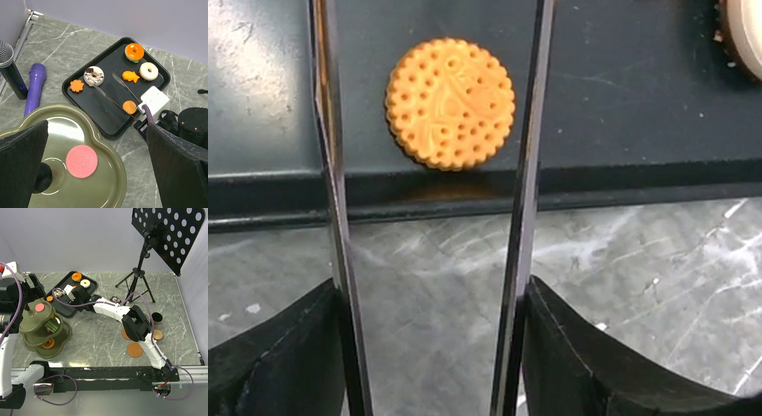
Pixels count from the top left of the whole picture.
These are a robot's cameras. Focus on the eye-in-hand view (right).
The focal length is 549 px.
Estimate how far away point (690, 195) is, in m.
0.223
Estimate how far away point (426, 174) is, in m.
0.205
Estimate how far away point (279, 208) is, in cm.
18.3
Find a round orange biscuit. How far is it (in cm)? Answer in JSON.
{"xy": [451, 103], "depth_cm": 19.6}
